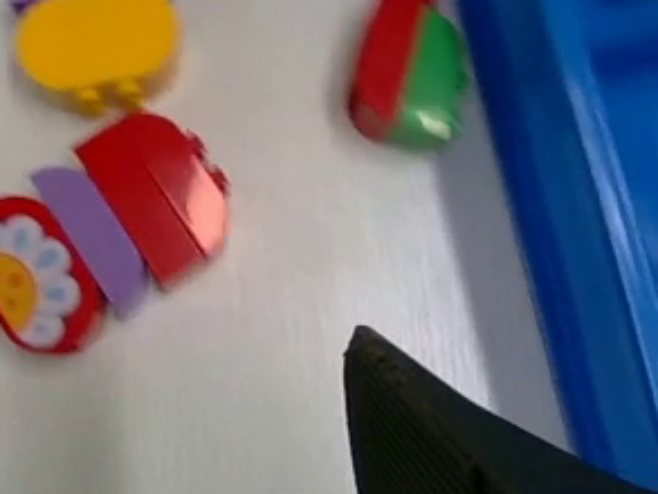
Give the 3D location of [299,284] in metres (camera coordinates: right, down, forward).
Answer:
(-0.013, 0.015, 0.358)

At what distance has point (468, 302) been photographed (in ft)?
1.199

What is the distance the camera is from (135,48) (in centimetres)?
33.3

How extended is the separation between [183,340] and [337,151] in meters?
0.100

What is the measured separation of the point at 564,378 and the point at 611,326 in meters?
0.052

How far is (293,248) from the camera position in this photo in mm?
360

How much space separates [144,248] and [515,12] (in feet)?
0.528

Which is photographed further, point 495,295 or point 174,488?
point 495,295

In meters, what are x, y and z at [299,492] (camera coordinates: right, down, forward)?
(-0.012, 0.096, 0.346)

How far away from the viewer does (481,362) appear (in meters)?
0.362

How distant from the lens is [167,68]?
1.121ft

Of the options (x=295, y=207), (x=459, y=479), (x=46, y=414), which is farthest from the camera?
(x=295, y=207)

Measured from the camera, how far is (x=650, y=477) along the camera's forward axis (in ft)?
0.989

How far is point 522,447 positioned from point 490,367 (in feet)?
0.878

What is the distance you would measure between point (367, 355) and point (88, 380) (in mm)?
233

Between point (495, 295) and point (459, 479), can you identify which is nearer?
point (459, 479)

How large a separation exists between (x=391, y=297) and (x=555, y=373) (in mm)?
70

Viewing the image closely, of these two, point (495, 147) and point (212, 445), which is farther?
point (495, 147)

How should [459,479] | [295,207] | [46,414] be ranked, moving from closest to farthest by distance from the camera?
1. [459,479]
2. [46,414]
3. [295,207]

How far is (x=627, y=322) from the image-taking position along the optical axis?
28.7 centimetres

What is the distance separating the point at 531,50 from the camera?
33.0cm

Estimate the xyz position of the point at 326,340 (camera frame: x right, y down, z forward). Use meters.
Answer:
(-0.002, 0.037, 0.356)

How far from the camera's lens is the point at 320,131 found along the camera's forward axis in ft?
1.210
